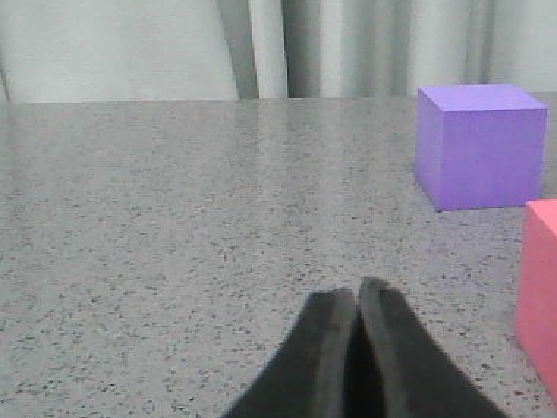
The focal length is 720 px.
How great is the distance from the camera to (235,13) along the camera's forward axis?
63.1 centimetres

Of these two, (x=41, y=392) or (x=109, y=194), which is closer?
(x=41, y=392)

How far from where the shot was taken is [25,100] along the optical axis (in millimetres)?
648

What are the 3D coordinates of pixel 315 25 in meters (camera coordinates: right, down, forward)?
(0.033, -0.164, 0.641)

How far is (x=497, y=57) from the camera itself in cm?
67.2

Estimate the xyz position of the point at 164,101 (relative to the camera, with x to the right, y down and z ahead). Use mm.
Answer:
(-99, -95, 647)

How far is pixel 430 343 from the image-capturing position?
10.2 centimetres

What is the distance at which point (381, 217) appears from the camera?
1.332 feet

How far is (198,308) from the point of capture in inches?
12.80

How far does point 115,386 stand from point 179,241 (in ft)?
0.39

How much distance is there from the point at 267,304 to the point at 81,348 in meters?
0.08

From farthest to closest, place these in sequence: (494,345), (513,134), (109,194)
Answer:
(109,194), (513,134), (494,345)

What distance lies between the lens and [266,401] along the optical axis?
3.36 inches

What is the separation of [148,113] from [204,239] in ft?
0.83

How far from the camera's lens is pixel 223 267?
358 millimetres

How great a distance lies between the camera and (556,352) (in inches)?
9.89

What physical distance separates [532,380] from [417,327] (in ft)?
0.60

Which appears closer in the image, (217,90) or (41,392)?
(41,392)

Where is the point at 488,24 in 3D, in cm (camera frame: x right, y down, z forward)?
(19.9, -17.5, 66.5)

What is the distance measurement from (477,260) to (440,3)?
0.34 metres

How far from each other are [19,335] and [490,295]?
20.2cm

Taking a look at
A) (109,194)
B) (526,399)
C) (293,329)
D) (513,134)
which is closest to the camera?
(293,329)
